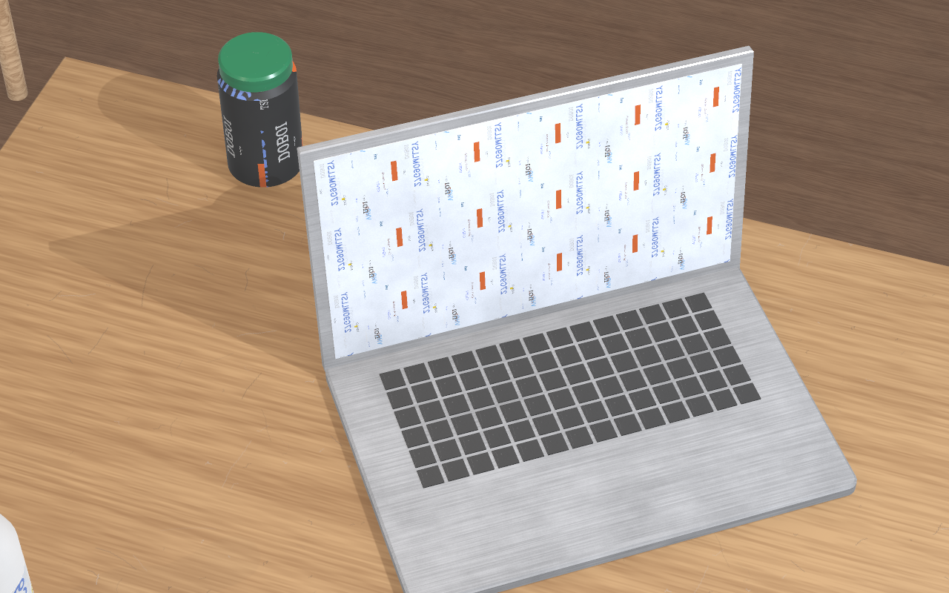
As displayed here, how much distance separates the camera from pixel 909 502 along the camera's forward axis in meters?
1.51

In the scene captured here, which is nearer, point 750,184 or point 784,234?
point 784,234

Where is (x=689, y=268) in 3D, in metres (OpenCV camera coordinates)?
(0.167, -0.022, 1.628)

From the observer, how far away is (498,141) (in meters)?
1.49

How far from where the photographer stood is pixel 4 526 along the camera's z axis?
1306 mm

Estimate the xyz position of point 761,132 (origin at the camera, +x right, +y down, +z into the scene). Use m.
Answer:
(0.393, -0.225, 2.870)

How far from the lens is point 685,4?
3.05 metres

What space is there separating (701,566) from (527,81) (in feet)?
5.08

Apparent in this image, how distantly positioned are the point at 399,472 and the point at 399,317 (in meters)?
0.12

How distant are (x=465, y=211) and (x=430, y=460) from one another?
0.18m

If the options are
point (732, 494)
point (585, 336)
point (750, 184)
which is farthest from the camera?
point (750, 184)

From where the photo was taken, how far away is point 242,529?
1492 millimetres

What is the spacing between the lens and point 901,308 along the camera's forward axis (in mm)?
1632

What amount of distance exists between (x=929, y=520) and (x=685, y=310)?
0.819 feet

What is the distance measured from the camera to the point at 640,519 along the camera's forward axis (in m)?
1.48

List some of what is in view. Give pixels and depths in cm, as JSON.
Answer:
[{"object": "jar", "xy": [259, 109], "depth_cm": 164.5}]

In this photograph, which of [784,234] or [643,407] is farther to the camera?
[784,234]

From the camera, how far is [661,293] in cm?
162.6
